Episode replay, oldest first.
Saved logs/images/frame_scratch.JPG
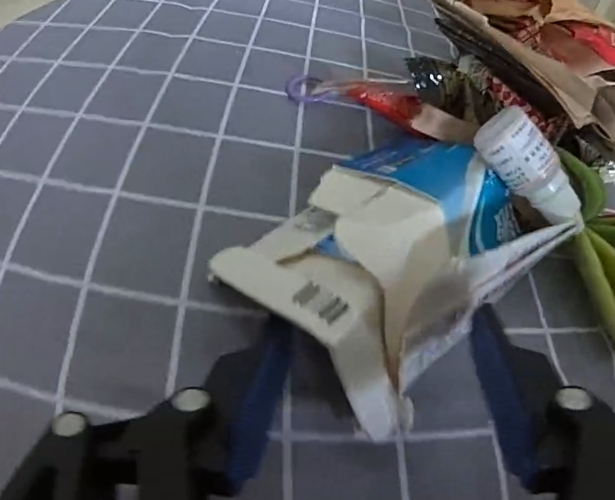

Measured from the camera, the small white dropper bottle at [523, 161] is 131 millimetres away.
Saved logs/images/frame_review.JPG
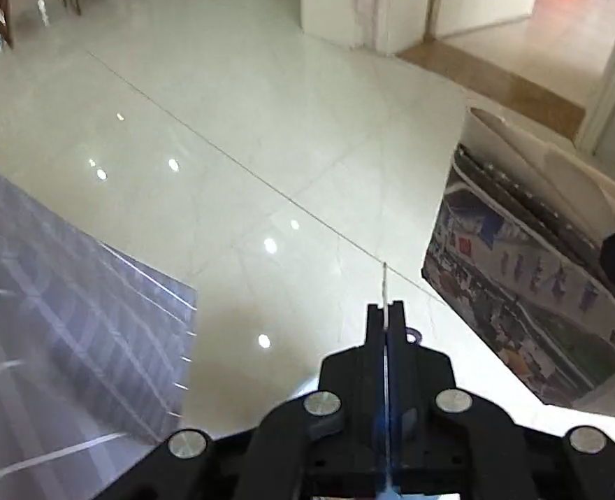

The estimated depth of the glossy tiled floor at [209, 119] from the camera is 1367 millimetres.
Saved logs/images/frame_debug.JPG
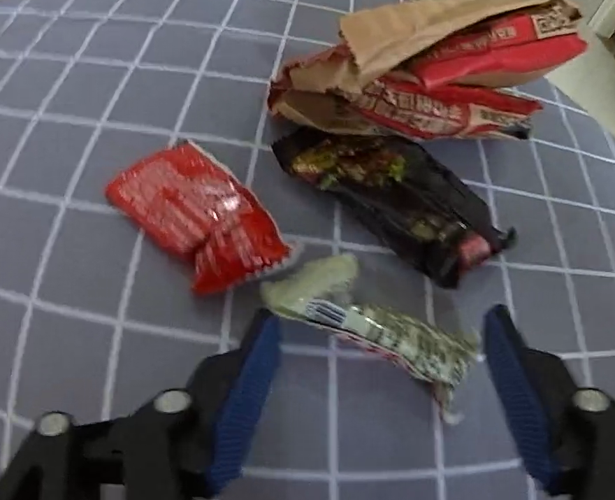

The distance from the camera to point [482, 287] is 148 millimetres.
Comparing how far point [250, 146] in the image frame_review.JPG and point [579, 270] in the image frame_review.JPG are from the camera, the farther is point [250, 146] in the image frame_review.JPG.
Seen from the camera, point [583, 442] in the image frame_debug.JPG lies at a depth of 64 millimetres.
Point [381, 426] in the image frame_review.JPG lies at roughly 80 millimetres from the camera.
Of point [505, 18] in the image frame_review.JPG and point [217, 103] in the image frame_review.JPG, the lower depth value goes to point [217, 103] in the image frame_review.JPG.
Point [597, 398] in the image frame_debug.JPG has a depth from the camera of 70 millimetres.
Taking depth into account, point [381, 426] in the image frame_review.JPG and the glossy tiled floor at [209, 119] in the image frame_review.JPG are 1411 millimetres apart.
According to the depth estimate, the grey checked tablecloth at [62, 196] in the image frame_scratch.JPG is 141 millimetres from the camera.
